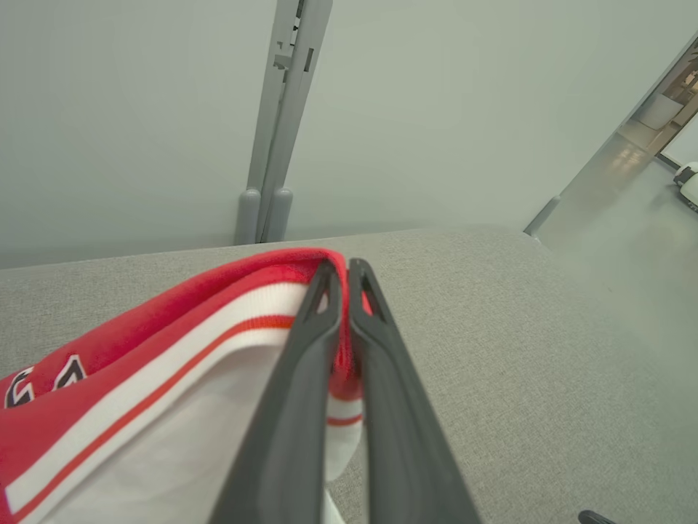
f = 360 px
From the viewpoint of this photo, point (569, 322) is 50.4 cm away.
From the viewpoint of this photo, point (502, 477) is 29.1 cm away.
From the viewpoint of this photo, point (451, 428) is 30.3 cm away.
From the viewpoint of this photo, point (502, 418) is 33.3 cm away.
